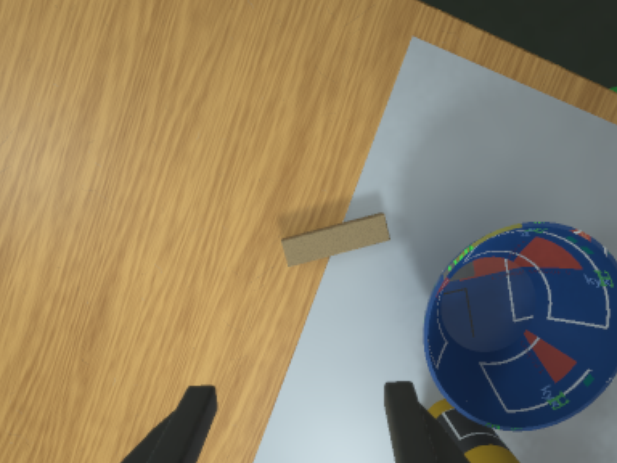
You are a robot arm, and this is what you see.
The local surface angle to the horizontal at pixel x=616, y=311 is 72 degrees.
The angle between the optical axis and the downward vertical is 6 degrees.
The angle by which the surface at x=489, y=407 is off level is 68 degrees.
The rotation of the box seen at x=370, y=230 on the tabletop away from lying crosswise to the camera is 15 degrees.
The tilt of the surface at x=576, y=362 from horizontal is 65 degrees.
